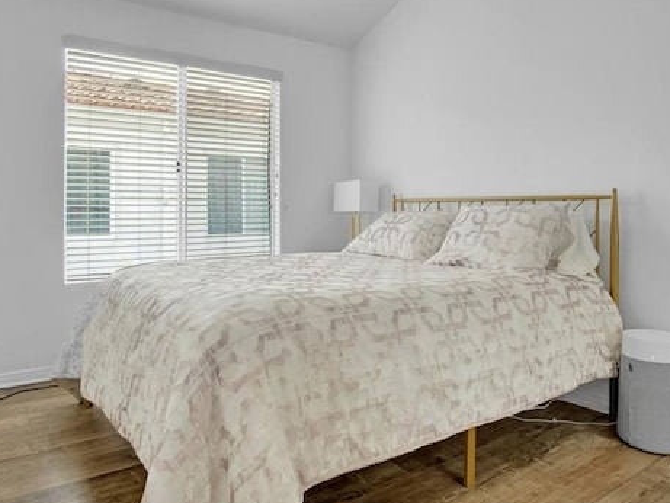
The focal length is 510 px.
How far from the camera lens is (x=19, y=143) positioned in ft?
9.69

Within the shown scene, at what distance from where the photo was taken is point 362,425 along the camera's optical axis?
1.58 metres

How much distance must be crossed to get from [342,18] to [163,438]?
3.57 meters

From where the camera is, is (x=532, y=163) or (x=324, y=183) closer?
(x=532, y=163)

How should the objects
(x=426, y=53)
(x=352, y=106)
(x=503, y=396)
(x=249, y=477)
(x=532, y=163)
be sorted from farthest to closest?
(x=352, y=106) > (x=426, y=53) > (x=532, y=163) > (x=503, y=396) > (x=249, y=477)

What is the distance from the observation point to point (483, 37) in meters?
3.30

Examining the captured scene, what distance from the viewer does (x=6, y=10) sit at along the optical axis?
113 inches

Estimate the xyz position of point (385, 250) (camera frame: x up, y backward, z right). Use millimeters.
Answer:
(7, -3190, 315)

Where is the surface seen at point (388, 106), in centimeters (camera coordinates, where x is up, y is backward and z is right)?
(117, -406, 43)

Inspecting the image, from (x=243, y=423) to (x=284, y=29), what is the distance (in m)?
3.41

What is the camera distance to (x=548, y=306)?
87.4 inches

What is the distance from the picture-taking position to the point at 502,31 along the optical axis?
319cm

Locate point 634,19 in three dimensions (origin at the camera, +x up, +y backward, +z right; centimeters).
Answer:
(117, -256, 150)

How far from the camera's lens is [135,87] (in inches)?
133

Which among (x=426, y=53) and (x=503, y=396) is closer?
(x=503, y=396)

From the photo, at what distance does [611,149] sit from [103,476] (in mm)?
2808

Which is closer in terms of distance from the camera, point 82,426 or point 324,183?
point 82,426

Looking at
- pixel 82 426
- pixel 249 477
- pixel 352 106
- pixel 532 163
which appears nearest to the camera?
pixel 249 477

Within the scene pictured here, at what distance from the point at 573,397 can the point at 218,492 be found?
91.0 inches

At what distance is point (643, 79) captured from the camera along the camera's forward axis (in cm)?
255

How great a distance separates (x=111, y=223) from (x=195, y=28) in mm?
1522

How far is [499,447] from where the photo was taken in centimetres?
233

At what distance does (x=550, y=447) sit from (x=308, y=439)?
139 centimetres
